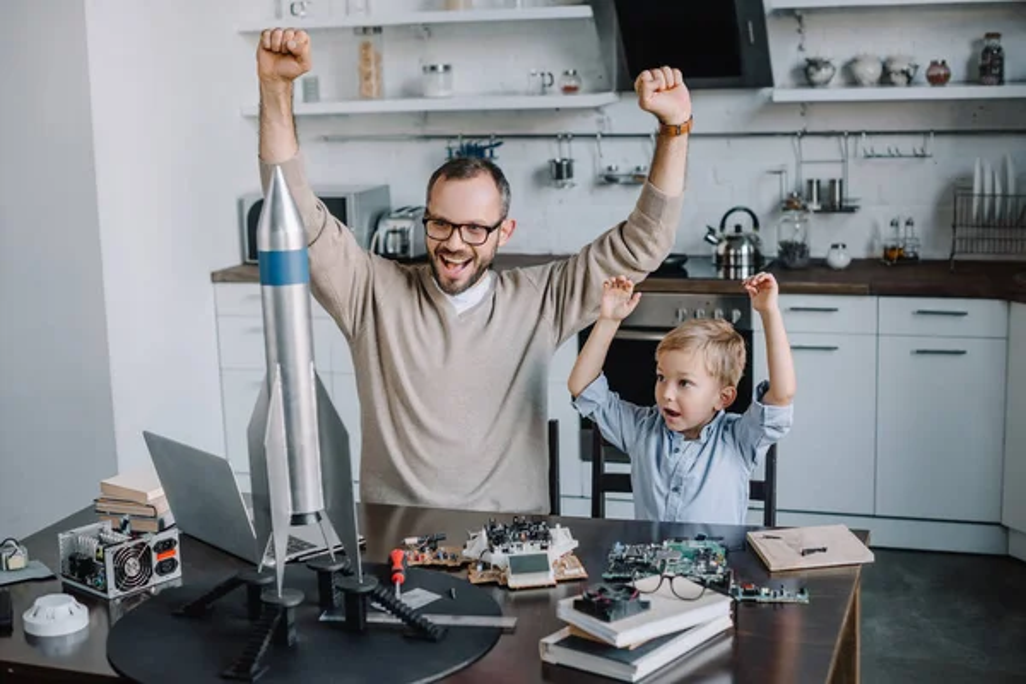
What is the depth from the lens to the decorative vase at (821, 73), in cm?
480.5
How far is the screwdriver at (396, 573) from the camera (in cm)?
217.4
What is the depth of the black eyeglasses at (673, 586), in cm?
202.0
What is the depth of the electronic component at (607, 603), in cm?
189.5
